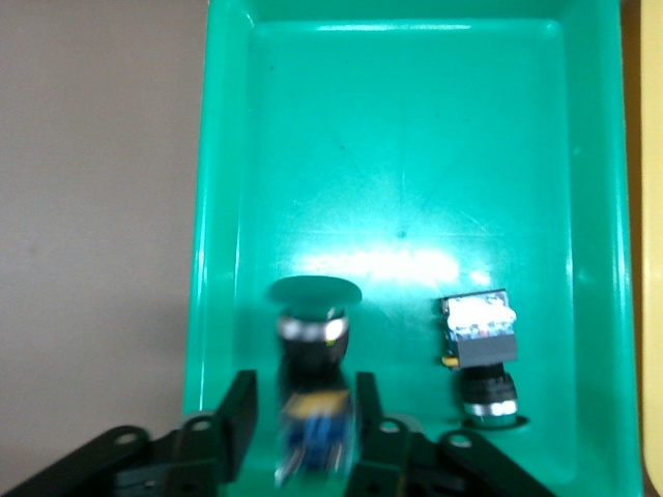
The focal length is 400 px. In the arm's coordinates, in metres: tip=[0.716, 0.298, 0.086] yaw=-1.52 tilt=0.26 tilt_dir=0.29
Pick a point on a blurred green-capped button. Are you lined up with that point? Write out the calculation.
Blurred green-capped button: at (314, 342)
Going straight down, the gripper lands at: (307, 396)
Offset right in the image ≈ 0.003 m
Offset up in the image ≈ 0.022 m
Image right, in the arm's axes = (cos(yaw), sin(yaw)) = (cos(-1.52), sin(-1.52)) = (0.051, -0.999)
Image up, in the arm's axes = (-sin(yaw), cos(yaw)) = (0.999, 0.051)
Move = offset right × image right + offset up × image up = 0.003 × (0.051, -0.999) + 0.022 × (0.999, 0.051) = (0.022, -0.002) m
Target = tip + move = (0.716, 0.298) + (0.022, -0.002) = (0.738, 0.296) m
Length of the move = √(0.022² + (-0.002)²) = 0.022 m
Lined up (within 0.02 m)? 0.022 ≥ 0.02, so no
